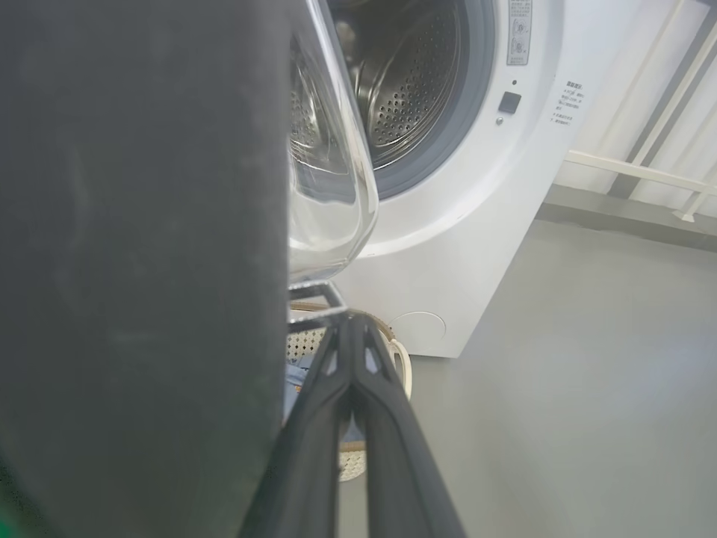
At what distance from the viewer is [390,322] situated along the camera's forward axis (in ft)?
2.036

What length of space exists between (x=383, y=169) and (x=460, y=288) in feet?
0.744

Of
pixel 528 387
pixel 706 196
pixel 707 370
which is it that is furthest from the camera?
pixel 706 196

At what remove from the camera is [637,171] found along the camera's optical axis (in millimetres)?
1358

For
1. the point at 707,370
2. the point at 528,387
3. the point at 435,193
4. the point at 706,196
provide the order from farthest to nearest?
the point at 706,196, the point at 707,370, the point at 528,387, the point at 435,193

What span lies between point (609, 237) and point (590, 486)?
1.118 meters

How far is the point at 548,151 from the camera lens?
46.0cm

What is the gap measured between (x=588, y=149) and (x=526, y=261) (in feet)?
1.901

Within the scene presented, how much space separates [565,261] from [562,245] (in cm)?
10.5

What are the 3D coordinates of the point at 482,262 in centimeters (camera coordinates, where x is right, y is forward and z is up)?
(18.4, 55.7, 0.8)

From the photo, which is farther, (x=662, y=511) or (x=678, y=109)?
(x=678, y=109)

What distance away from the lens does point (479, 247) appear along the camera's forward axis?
540 mm

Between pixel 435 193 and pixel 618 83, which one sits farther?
pixel 618 83

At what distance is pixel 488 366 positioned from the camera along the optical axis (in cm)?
71.5

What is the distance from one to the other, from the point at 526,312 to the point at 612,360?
0.641 ft

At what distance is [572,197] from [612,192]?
8.74 inches

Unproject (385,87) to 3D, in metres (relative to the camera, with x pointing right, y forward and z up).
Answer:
(0.032, 0.446, 0.220)

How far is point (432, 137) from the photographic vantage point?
0.457 metres

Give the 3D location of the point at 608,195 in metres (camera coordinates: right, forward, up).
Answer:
(1.043, 1.533, 0.306)

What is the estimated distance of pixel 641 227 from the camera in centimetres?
138.0

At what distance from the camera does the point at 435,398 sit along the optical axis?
2.066 feet

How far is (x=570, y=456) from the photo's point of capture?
23.08 inches

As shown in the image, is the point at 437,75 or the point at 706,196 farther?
the point at 706,196
